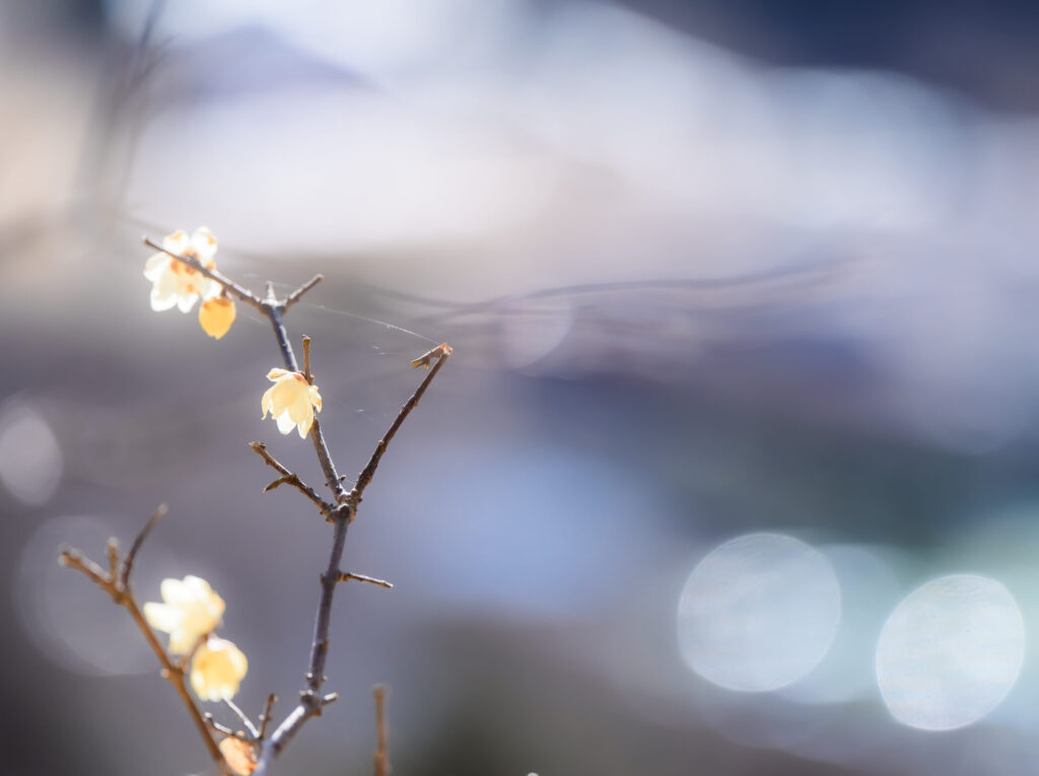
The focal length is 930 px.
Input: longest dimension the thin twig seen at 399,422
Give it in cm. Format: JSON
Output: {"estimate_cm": 4.7}
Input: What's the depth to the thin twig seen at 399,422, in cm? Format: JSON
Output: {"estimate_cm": 24.2}
